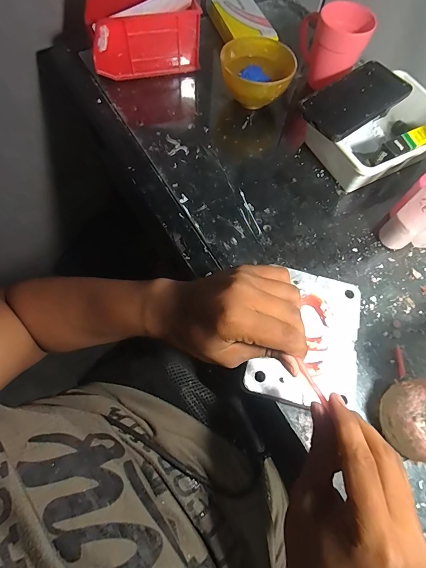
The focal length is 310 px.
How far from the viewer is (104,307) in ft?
1.081

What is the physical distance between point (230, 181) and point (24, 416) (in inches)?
14.08

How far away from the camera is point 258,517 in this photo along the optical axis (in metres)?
0.323

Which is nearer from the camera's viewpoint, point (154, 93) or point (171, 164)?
point (171, 164)

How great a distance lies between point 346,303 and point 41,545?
1.063ft

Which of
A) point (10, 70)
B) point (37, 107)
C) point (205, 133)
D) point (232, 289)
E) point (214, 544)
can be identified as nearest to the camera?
point (232, 289)

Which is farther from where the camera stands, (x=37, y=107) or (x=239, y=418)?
(x=37, y=107)

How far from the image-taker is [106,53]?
1.513 feet

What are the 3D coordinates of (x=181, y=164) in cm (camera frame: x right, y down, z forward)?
(-4.5, -17.1, 44.7)

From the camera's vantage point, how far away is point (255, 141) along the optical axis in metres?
0.478

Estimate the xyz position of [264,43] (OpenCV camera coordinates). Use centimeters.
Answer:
(8.0, -36.9, 47.7)

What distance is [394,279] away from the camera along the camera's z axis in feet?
1.303

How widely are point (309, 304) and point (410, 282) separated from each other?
159 mm

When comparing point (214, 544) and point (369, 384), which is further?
point (369, 384)

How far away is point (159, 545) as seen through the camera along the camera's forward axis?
0.802 ft

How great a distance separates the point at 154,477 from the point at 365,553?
0.184 metres

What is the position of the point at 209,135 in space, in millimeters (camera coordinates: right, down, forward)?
(-4, -224, 469)

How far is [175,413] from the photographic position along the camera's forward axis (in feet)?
1.142

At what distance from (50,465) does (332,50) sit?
1.986 feet

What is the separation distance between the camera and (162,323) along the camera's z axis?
11.17 inches

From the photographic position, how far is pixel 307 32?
497 millimetres

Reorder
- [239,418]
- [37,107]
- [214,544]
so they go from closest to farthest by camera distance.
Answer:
[214,544], [239,418], [37,107]

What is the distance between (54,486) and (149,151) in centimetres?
40.3
